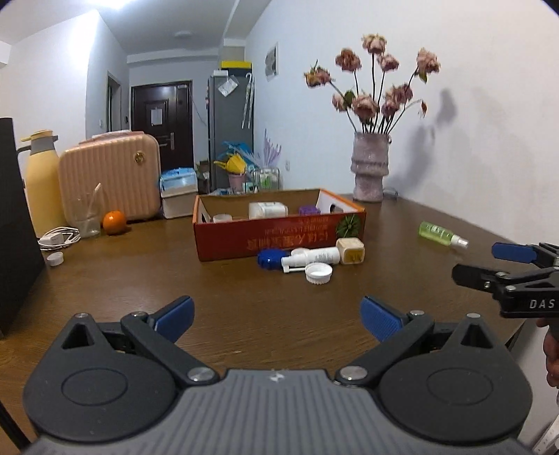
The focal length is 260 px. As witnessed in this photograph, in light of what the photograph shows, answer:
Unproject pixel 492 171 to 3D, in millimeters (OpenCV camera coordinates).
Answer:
(631, -183, 564)

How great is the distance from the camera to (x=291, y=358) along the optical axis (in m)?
0.242

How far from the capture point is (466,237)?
0.552m

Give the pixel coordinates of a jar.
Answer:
[268, 210]

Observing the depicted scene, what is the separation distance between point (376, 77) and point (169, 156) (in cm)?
434.8

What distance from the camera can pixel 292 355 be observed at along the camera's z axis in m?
0.247

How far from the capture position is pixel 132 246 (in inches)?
19.58

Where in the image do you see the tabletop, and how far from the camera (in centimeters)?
(140,280), 37.4 centimeters

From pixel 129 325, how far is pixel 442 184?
0.948 meters

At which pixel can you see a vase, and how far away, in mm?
(370, 168), 811 mm

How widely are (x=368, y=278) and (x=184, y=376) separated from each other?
373 millimetres

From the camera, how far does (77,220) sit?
1.708ft

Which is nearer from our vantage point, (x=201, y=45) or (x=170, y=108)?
(x=201, y=45)

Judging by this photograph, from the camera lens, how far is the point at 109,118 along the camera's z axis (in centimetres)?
302.3

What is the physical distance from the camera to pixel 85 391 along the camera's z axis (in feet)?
0.133

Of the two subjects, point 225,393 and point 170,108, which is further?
point 170,108

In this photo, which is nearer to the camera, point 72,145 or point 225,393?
point 225,393

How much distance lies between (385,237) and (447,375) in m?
0.536

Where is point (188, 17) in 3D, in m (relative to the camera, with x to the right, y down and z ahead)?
(-1.192, -2.852, 2.407)

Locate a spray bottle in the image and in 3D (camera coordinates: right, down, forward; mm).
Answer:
(311,257), at (51, 38, 412)

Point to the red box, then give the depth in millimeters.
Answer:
(280, 235), 460 millimeters

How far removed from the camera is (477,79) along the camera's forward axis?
52.0 cm
